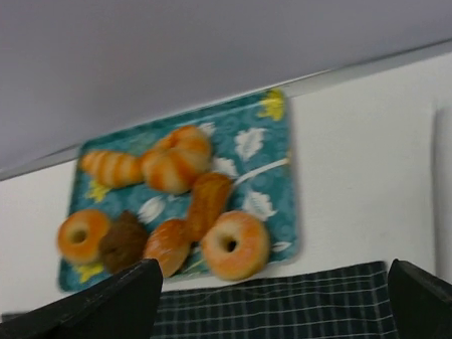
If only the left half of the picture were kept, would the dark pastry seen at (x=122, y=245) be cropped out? no
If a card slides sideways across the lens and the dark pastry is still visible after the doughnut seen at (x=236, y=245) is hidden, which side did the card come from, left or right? right
